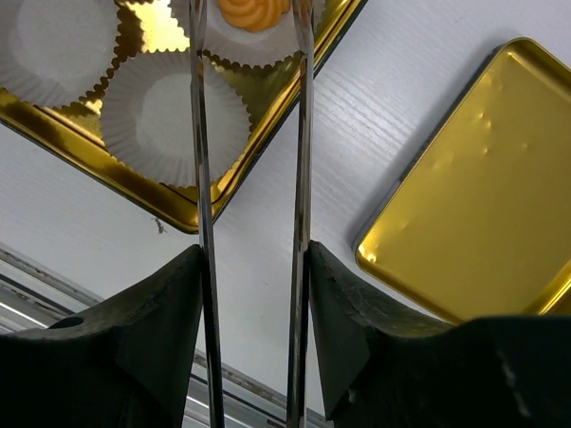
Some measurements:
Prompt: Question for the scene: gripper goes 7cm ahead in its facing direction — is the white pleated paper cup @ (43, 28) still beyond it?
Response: Yes

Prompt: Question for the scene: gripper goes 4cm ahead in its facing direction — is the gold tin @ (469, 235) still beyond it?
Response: Yes

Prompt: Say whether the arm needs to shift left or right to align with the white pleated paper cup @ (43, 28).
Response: Left

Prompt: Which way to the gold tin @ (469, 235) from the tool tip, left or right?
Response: Right

